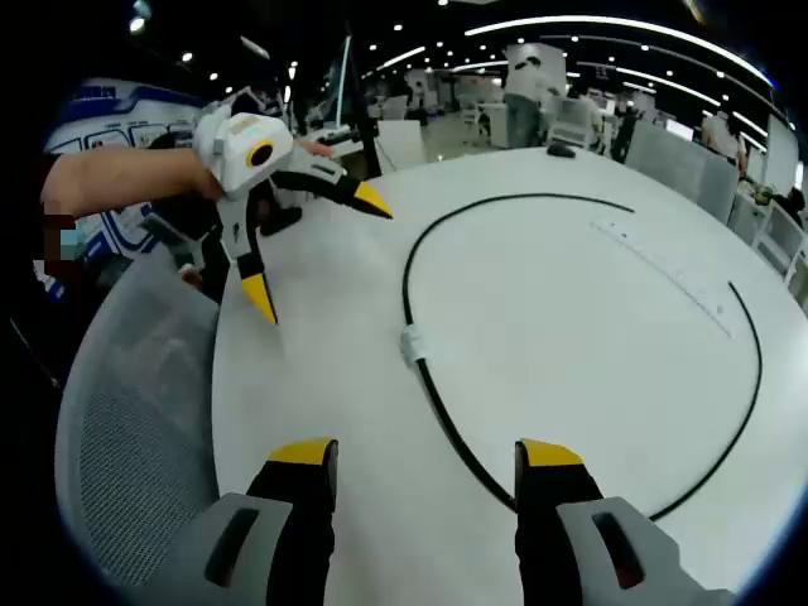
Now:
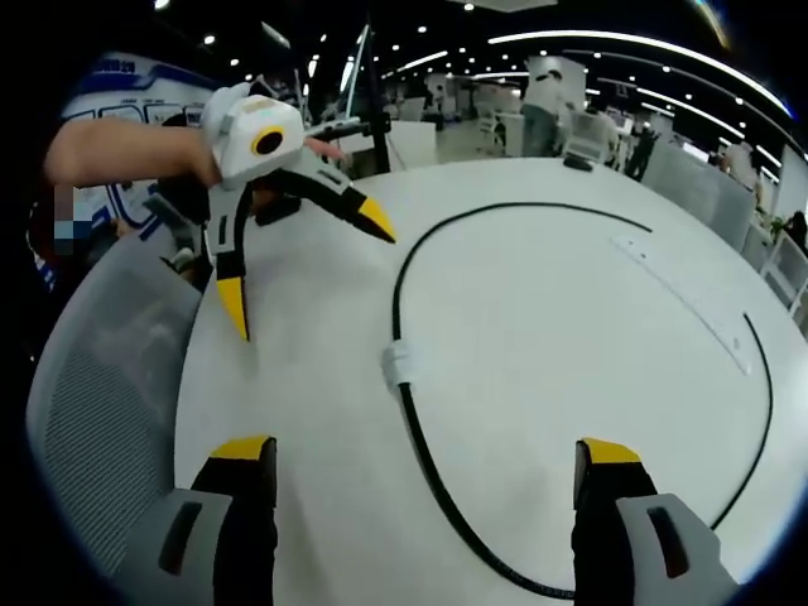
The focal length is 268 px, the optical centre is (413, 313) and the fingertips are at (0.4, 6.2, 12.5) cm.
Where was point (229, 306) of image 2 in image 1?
[256, 299]
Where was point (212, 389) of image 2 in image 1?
[244, 382]
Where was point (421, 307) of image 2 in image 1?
[428, 297]
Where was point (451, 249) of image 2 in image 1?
[449, 246]
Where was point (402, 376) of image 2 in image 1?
[418, 353]
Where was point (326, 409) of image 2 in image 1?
[354, 389]
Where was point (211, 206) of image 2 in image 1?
[221, 216]
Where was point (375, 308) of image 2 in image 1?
[386, 301]
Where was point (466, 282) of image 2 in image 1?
[465, 274]
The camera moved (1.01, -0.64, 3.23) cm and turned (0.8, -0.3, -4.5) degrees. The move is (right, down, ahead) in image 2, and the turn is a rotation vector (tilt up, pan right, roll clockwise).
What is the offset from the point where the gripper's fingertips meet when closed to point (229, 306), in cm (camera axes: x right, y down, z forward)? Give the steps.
Match in image 1: (256, 299)
Lens distortion: too large to triangulate
Depth ≈ 16.3 cm
Right of the camera ≈ -13.6 cm
Down from the camera ≈ -0.5 cm
Offset = (right, down, depth) - fingertips = (-13.6, -0.5, 16.3) - (0.4, 6.2, 12.5) = (-14.0, -6.7, 3.8) cm
Between the fingers? no
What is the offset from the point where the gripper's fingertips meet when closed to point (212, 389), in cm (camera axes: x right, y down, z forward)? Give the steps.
Match in image 1: (244, 382)
Lens distortion: too large to triangulate
Depth ≈ 18.7 cm
Right of the camera ≈ -18.4 cm
Down from the camera ≈ 6.9 cm
Offset = (right, down, depth) - fingertips = (-18.4, 6.9, 18.7) - (0.4, 6.2, 12.5) = (-18.8, 0.7, 6.2) cm
Between the fingers? no
